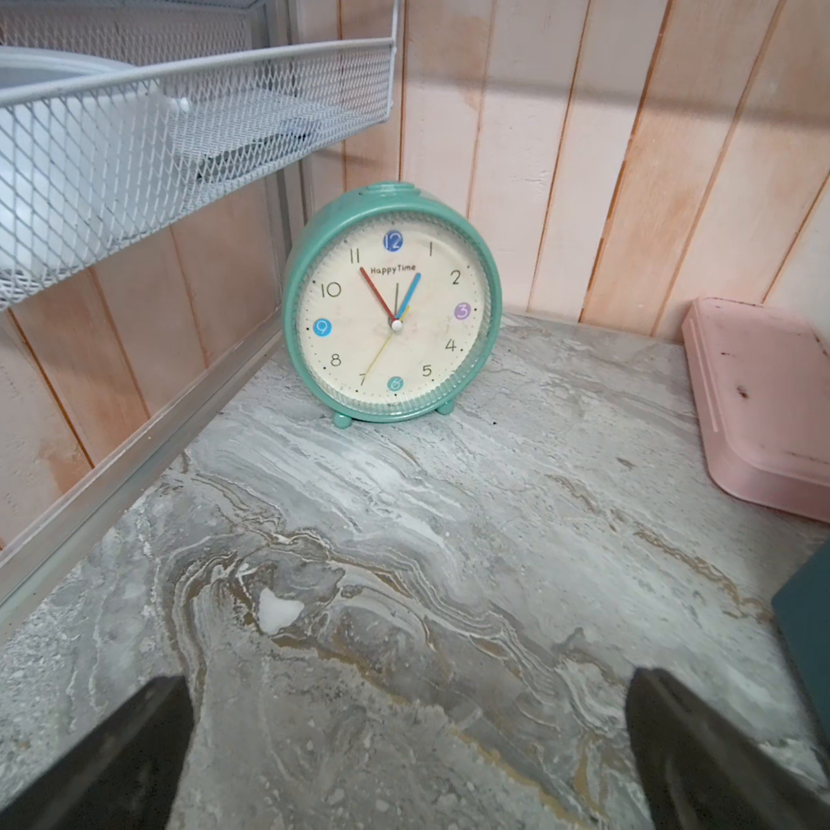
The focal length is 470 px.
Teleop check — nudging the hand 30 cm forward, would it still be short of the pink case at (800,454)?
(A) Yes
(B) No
(B) No
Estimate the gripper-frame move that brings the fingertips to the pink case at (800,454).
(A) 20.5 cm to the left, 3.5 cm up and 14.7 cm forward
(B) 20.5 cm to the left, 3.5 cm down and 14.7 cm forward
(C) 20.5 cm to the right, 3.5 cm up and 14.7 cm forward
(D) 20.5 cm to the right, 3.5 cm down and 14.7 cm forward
(D) 20.5 cm to the right, 3.5 cm down and 14.7 cm forward
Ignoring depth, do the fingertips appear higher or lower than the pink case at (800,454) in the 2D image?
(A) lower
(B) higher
(A) lower
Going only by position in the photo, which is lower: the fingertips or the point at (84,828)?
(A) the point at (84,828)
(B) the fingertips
(A) the point at (84,828)
